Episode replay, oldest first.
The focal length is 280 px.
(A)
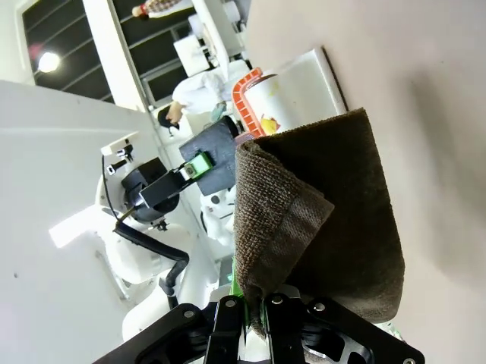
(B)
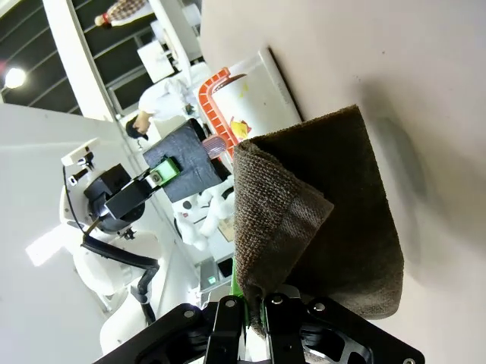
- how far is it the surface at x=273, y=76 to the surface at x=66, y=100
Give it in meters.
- Roughly 5.451m
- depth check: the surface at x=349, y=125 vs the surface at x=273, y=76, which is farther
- The surface at x=273, y=76
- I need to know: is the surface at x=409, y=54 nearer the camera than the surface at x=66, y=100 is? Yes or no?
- Yes
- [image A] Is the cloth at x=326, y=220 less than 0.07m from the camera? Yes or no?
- No
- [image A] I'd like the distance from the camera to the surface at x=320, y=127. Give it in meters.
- Roughly 0.119m
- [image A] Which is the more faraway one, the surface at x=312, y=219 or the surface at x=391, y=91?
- The surface at x=391, y=91
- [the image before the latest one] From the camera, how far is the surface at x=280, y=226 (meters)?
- Roughly 0.109m
